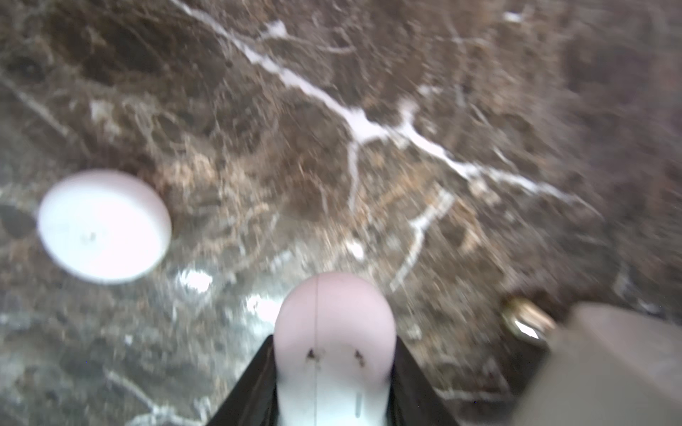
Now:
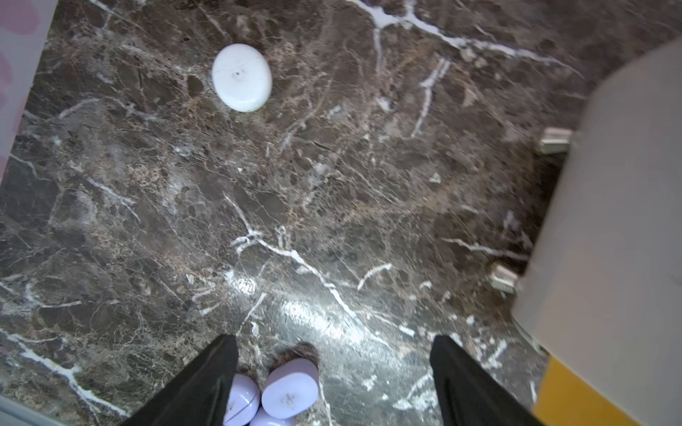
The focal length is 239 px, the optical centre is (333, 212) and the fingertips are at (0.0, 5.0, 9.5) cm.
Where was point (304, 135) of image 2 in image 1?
[235, 289]
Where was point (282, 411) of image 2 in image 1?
out of view
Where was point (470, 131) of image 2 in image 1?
[463, 278]
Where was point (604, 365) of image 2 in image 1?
out of view
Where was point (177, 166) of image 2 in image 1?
[9, 341]
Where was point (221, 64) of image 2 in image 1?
[56, 217]
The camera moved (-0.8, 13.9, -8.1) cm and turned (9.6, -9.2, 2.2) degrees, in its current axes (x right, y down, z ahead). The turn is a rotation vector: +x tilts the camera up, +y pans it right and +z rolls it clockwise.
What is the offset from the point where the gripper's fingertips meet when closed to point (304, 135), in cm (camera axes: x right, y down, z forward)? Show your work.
In image 1: (235, 289)
Lens distortion: small
Without the rotation = (235, 289) rotated by (-9.6, 9.2, -2.2) degrees = (276, 334)
Disparity in y = 334 − 135 = 199 px
Pixels from centre = 334 − 212 = 122 px
Depth = (focal length × move down − pixels from centre × move ahead) ÷ disparity = (239 × 13.9 − 122 × (-8.1)) ÷ 199 = (3322.1 − (-988.2)) ÷ 199 = 4310.3 ÷ 199 = 21.7 cm
Right of the camera ≈ -2.6 cm
Down from the camera ≈ -6.6 cm
Offset = (right, down, depth) − fingertips = (-2.6, -6.6, 21.7) − (0.0, 5.0, 9.5) = (-2.6, -11.6, 12.2) cm
Is that point where the fingertips would close? no
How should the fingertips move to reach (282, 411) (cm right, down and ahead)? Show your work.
In image 1: out of view, so can't triangulate
Depth by eye ≈ 23.7 cm
Right of the camera ≈ -5.0 cm
Down from the camera ≈ 18.5 cm
Offset = (right, down, depth) − fingertips = (-5.0, 18.5, 23.7) − (0.0, 5.0, 9.5) = (-5.0, 13.5, 14.2) cm
Is that point where the fingertips would close? no
